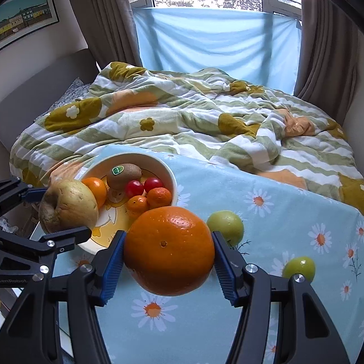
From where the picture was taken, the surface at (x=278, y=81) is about 106.5 centimeters away.
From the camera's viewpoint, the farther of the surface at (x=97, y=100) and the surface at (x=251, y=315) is the surface at (x=97, y=100).
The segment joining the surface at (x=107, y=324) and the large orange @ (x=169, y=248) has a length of 21.7 centimeters.
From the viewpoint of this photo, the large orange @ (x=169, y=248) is 8.4 centimeters away.
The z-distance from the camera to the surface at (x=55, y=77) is 86.2 centimeters.
